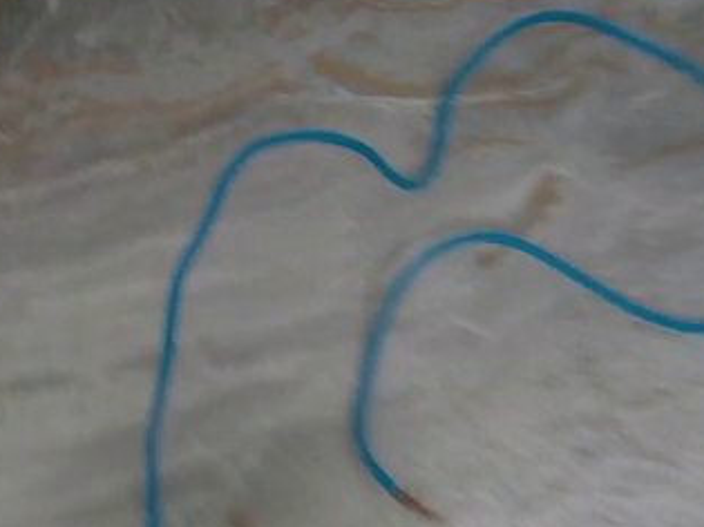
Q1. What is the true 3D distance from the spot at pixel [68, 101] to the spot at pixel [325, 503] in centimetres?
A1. around 8.8 centimeters

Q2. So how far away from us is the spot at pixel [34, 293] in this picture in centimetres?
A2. around 15.3 centimeters

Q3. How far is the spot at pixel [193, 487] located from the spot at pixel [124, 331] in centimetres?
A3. around 3.1 centimeters

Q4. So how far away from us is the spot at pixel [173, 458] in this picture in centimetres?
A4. around 15.3 centimeters

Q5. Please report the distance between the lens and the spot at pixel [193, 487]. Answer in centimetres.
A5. around 15.2 centimeters

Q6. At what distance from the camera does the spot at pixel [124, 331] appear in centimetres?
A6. around 15.5 centimeters

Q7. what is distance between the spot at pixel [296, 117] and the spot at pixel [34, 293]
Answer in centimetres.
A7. around 5.8 centimeters

